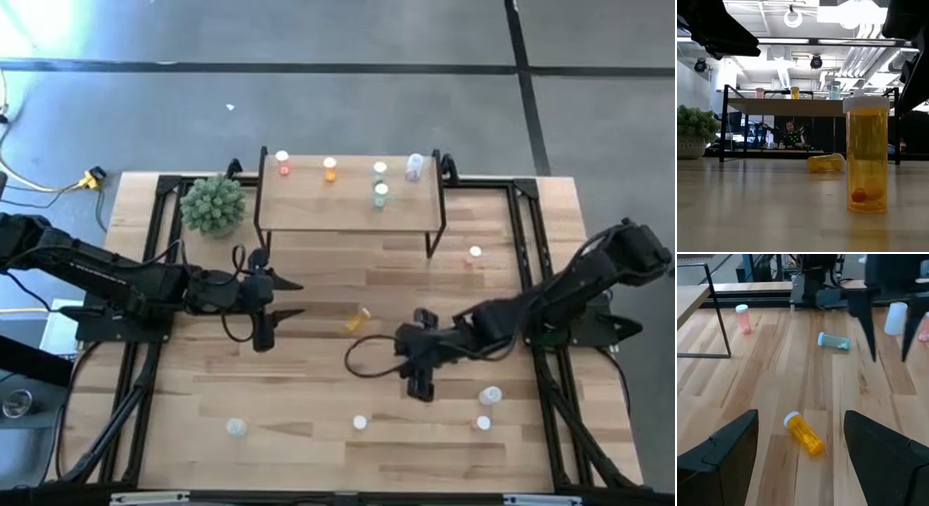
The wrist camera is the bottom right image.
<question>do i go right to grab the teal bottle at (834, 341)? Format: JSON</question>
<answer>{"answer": true}</answer>
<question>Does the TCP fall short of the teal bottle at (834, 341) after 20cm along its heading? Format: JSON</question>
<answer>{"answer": true}</answer>
